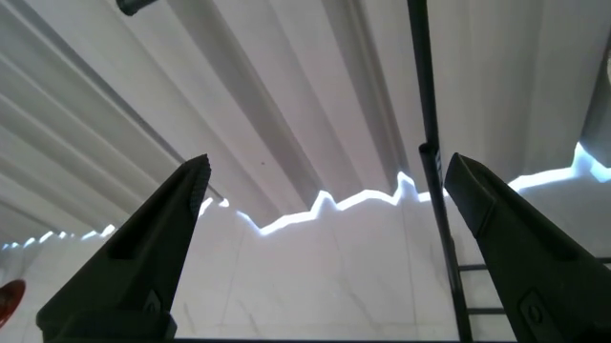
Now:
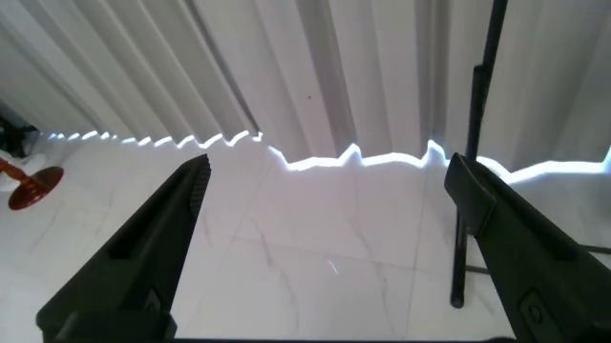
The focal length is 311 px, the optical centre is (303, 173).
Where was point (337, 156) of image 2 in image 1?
[308, 209]
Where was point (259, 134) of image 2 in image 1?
[224, 200]
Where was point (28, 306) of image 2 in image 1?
out of view
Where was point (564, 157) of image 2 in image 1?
[534, 169]
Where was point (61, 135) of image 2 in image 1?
[15, 244]
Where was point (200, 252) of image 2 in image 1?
out of view
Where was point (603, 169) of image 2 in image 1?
[574, 173]
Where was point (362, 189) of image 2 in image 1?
[342, 240]
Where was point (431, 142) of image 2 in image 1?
[400, 174]
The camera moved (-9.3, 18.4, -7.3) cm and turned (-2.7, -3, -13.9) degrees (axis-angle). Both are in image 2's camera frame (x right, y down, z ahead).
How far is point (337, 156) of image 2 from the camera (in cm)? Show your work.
Match in image 1: (308, 209)
Lens distortion: small
With the camera's turn undone = (308, 209) rotated by (2.7, 3, 13.9) degrees = (317, 197)
Shift in y = 197 - 156 = 41 px
Pixels from centre = 197 - 173 = 24 px
Depth = (focal length * move down - pixels from centre * move ahead) / shift = (311 * 18.4 - 24 * (-7.3)) / 41 = (5722.4 - (-175.2)) / 41 = 5897.6 / 41 = 143.8 cm
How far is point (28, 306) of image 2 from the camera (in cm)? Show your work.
Match in image 1: out of view, so can't triangulate
Depth ≈ 141.0 cm
